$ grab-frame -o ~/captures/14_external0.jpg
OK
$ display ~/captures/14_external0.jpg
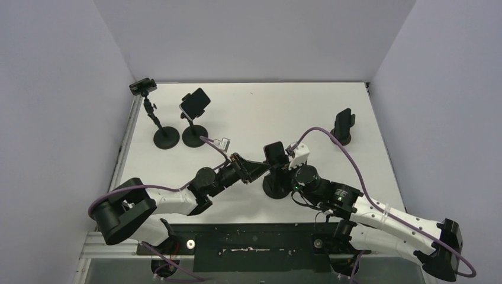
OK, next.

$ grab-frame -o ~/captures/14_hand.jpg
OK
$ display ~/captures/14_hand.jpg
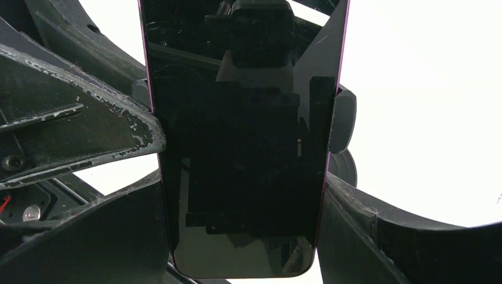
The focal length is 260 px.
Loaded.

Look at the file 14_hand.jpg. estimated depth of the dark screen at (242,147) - 9.7 cm
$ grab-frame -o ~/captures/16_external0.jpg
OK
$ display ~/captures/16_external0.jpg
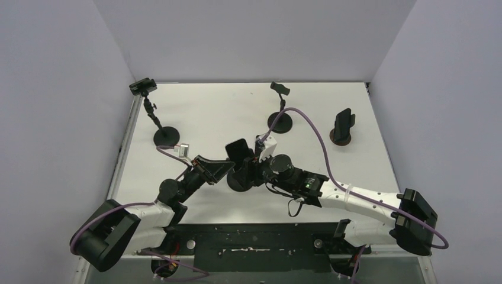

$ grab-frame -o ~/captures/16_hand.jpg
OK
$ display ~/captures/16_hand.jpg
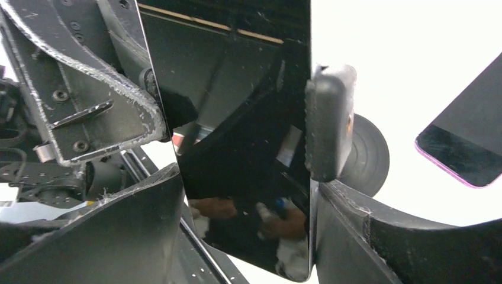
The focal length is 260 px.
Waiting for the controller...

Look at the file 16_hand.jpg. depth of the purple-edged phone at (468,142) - 23.9 cm
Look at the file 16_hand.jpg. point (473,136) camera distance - 23.8 cm
